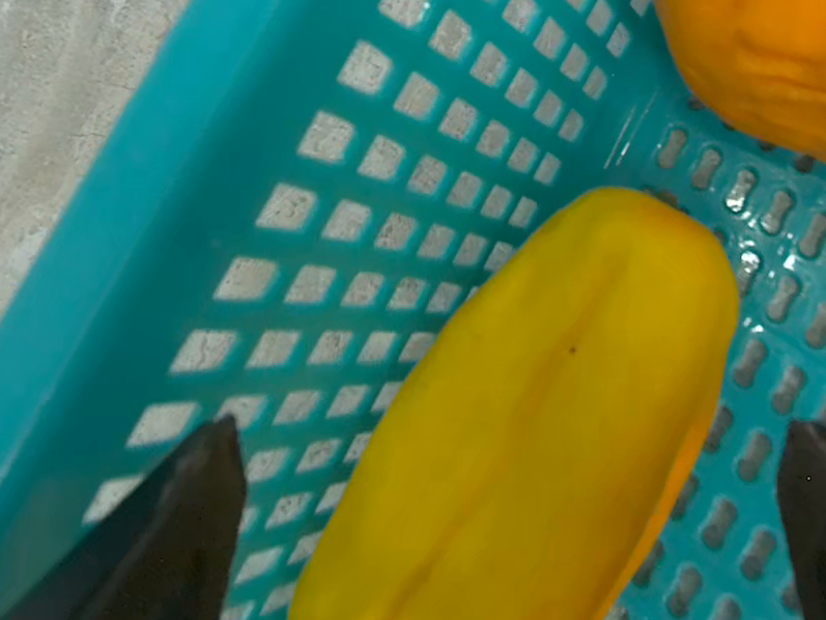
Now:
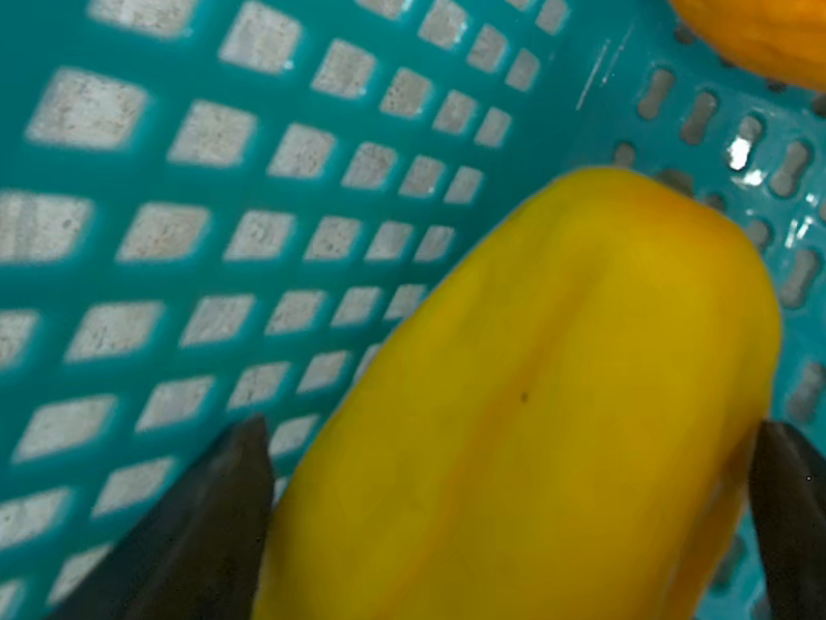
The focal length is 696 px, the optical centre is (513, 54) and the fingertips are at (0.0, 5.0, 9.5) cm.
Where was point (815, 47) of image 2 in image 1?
[786, 116]
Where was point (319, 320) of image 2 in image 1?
[419, 304]
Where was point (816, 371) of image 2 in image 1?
[794, 373]
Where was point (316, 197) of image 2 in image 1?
[429, 207]
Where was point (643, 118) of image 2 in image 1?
[661, 167]
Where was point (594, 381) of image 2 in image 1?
[622, 345]
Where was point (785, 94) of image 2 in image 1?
[773, 153]
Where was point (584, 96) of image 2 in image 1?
[615, 148]
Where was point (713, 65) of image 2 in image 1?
[718, 128]
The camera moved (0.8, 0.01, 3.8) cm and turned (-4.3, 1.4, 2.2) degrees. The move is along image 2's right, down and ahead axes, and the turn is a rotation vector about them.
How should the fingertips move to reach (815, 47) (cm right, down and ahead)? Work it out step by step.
In image 1: (786, 116)
Lens distortion: small
With the camera's turn undone = (786, 116) rotated by (4.3, -1.4, -2.2) degrees = (767, 53)
Shift in x = 767 - 815 = -48 px
Pixels from centre = 767 - 513 = 254 px
Depth = (focal length · move right - pixels from centre · move ahead) / shift = (696 · 0.8 - 254 · 3.8) / (-48) = (556.8 - 965.2) / (-48) = -408.4 / (-48) = 8.5 cm
Right of the camera = (x - centre x) · depth / focal length = (815 - 513) · 8.5 / 696 = 3.7 cm
Down from the camera = (y - centre y) · depth / focal length = (47 - 54) · 8.5 / 696 = -0.1 cm
Offset = (right, down, depth) - fingertips = (3.7, -0.1, 8.5) - (0.0, 5.0, 9.5) = (3.7, -5.1, -1.0) cm
If I closed now, would that point be between the fingertips? no
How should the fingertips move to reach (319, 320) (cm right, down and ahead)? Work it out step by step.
In image 1: (419, 304)
Lens distortion: small
With the camera's turn undone = (419, 304) rotated by (4.3, -1.4, -2.2) degrees = (413, 251)
Shift in x = 413 - 319 = 94 px
Pixels from centre = 413 - 513 = -100 px
Depth = (focal length · move right - pixels from centre · move ahead) / shift = (696 · 0.8 - (-100) · 3.8) / 94 = (556.8 - (-380)) / 94 = 936.8 / 94 = 10.0 cm
Right of the camera ≈ -2.8 cm
Down from the camera ≈ 3.6 cm
Offset = (right, down, depth) - fingertips = (-2.8, 3.6, 10.0) - (0.0, 5.0, 9.5) = (-2.8, -1.4, 0.5) cm
If I closed now, would that point be between the fingertips? maybe
